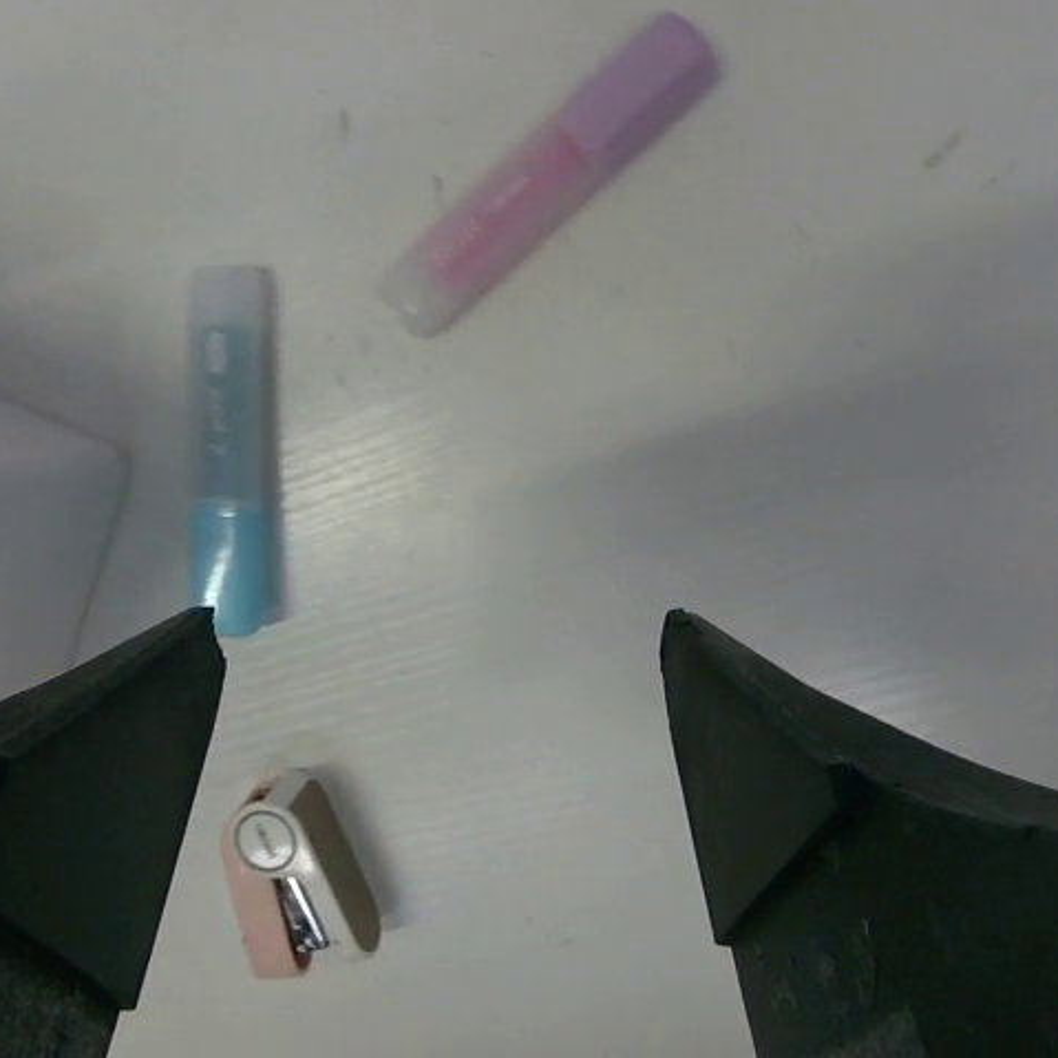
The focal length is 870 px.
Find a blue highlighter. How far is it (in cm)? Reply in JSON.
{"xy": [228, 319], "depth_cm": 27.2}
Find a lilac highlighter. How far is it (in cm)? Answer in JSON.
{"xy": [661, 73], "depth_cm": 25.1}
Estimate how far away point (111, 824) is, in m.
0.105
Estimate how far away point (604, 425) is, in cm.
27.1
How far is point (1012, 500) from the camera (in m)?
0.259
